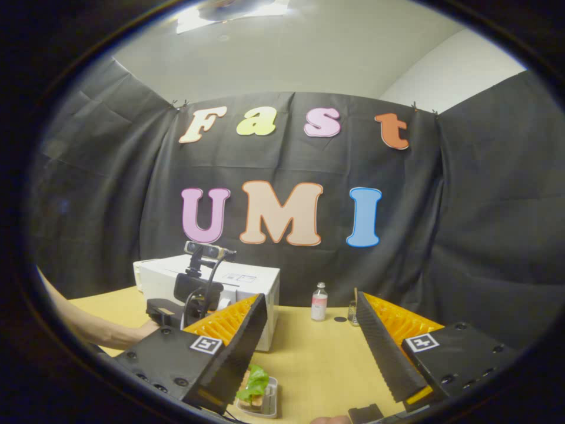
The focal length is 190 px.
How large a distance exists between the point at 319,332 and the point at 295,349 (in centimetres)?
13.4

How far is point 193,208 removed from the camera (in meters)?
0.860

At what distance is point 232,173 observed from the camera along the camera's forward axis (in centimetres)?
86.6

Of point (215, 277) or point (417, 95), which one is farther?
point (417, 95)

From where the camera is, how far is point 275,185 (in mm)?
823

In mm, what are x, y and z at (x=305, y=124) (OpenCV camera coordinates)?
(104, -517, 878)

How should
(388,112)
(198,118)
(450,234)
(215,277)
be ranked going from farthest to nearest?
(198,118)
(388,112)
(450,234)
(215,277)

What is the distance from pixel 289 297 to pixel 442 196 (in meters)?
0.914

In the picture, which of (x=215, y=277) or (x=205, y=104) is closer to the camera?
(x=215, y=277)

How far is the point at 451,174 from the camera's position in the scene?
62.3 centimetres

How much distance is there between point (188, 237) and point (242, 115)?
2.654 feet

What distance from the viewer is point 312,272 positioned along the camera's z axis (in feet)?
2.428

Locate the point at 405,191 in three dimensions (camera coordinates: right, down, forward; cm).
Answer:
(57.7, -11.5, 74.6)

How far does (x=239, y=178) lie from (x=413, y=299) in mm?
1084

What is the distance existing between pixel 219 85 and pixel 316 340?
1900mm

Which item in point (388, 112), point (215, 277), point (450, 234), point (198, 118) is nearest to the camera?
point (215, 277)

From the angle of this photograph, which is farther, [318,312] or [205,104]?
[205,104]

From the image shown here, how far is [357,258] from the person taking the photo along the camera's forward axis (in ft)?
2.406

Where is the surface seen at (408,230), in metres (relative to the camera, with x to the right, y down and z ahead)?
(0.566, 0.095, 0.707)

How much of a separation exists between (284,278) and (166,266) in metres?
0.473

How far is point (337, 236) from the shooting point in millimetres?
755

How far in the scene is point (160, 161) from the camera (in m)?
0.951

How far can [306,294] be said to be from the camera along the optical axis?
729 millimetres
